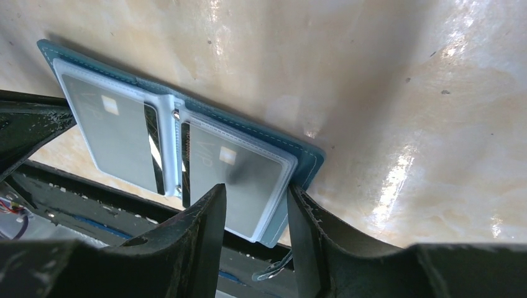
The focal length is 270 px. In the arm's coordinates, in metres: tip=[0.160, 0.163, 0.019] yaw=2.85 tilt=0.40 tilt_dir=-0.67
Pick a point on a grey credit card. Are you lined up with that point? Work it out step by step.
Grey credit card: pixel (218, 161)
Going straight down, the gripper lands at: (256, 187)
Offset right in the picture ≈ -0.020 m
Offset up in the picture ≈ 0.015 m
Picture right, in the arm's axes = (cos(yaw), sin(yaw)) = (cos(2.85), sin(2.85)) = (-0.958, 0.287)
Picture up, in the arm's axes = (-sin(yaw), cos(yaw)) = (-0.287, -0.958)
Move = offset right × picture right + offset up × picture up = -0.020 × (-0.958, 0.287) + 0.015 × (-0.287, -0.958) = (0.015, -0.020) m
Target = tip + move = (0.160, 0.163) + (0.015, -0.020) = (0.175, 0.143) m
Length of the move = √(0.015² + (-0.020)²) = 0.025 m
Lined up (within 0.02 m)? 0.025 ≥ 0.02, so no
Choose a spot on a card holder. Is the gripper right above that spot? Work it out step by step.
Card holder: pixel (310, 155)
Going straight down, the gripper lands at: (256, 187)
Offset right in the picture ≈ 0.026 m
Offset up in the picture ≈ 0.029 m
Picture right, in the arm's axes = (cos(yaw), sin(yaw)) = (cos(2.85), sin(2.85)) = (-0.958, 0.287)
Picture up, in the arm's axes = (-sin(yaw), cos(yaw)) = (-0.287, -0.958)
Move = offset right × picture right + offset up × picture up = 0.026 × (-0.958, 0.287) + 0.029 × (-0.287, -0.958) = (-0.033, -0.020) m
Target = tip + move = (0.160, 0.163) + (-0.033, -0.020) = (0.127, 0.143) m
Length of the move = √((-0.033)² + (-0.020)²) = 0.039 m
Lined up (within 0.02 m)? 0.039 ≥ 0.02, so no
